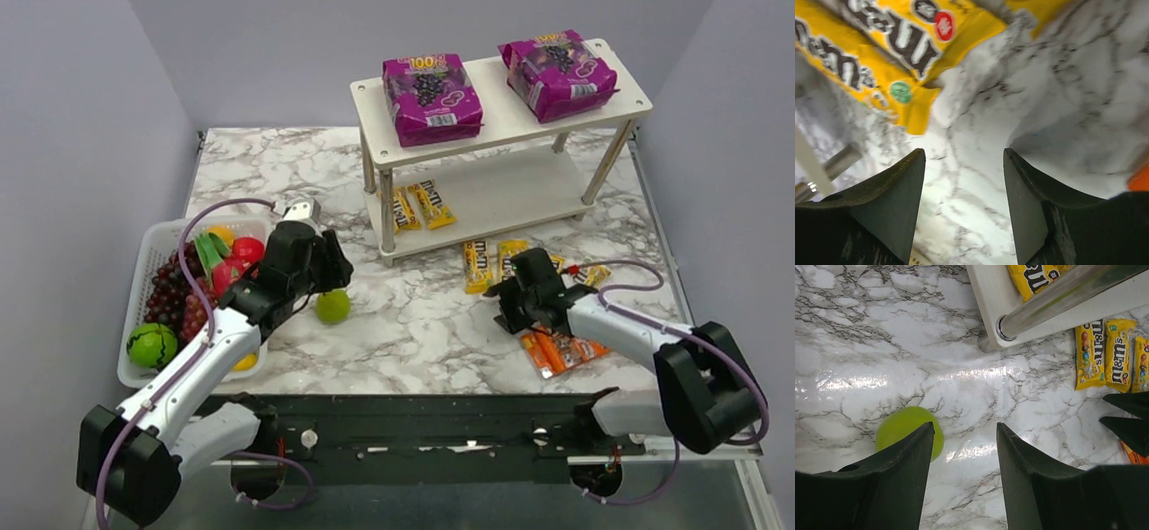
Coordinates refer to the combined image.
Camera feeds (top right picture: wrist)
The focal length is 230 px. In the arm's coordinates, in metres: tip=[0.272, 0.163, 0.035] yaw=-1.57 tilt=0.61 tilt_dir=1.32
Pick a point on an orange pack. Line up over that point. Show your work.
Orange pack: at (1146, 179)
Going straight down, the gripper lands at: (978, 138)
Error right in the picture ≈ 0.090 m
Error up in the picture ≈ 0.028 m, after correcting for the viewing angle (in raw pixels, the point is below the landing spot)
Picture right, in the arm's axes = (cos(yaw), sin(yaw)) = (cos(-1.57), sin(-1.57)) = (0.001, -1.000)
Picture up, in the arm's axes = (-sin(yaw), cos(yaw)) = (1.000, 0.001)
Move = error right · picture right + error up · picture up = 0.090 · (0.001, -1.000) + 0.028 · (1.000, 0.001) = (0.028, -0.090) m
New position = tip + move = (0.272, 0.163) + (0.028, -0.090) = (0.300, 0.073) m
Length of the move = √(0.028² + (-0.090)²) = 0.094 m
Lined up already (within 0.02 m)? 0.094 ≥ 0.02, so no
